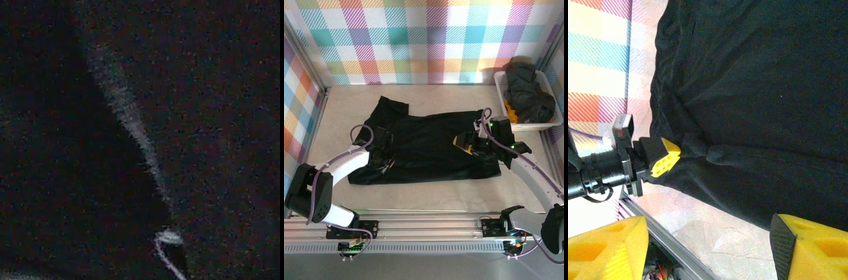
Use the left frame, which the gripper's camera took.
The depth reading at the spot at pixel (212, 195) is 11.6 centimetres.
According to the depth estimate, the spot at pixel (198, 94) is 10.6 centimetres from the camera.
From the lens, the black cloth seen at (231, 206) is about 11.9 centimetres away.
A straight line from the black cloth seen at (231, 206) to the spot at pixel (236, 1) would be 4.6 centimetres long.
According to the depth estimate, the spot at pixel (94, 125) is 10.3 centimetres from the camera.
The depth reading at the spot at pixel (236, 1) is 10.1 centimetres.
